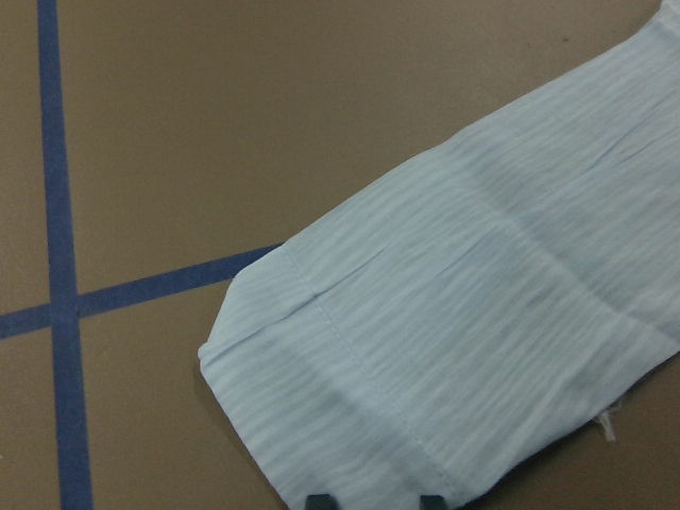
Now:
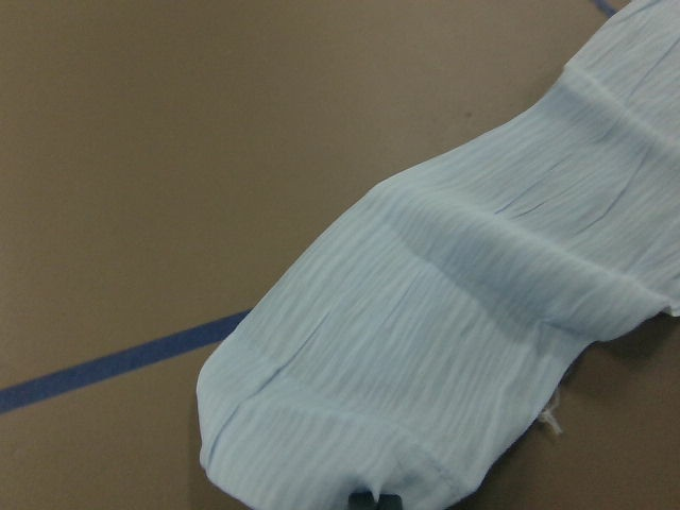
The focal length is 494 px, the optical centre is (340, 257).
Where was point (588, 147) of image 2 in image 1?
out of view
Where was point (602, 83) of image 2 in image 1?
out of view
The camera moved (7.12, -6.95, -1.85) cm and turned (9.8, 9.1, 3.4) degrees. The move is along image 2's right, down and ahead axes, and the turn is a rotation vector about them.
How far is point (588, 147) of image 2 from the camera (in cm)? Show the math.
Match in image 1: out of view, so can't triangulate
Depth ≈ 25.5 cm
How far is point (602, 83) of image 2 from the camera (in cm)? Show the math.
Match in image 1: out of view, so can't triangulate
Depth ≈ 27.1 cm
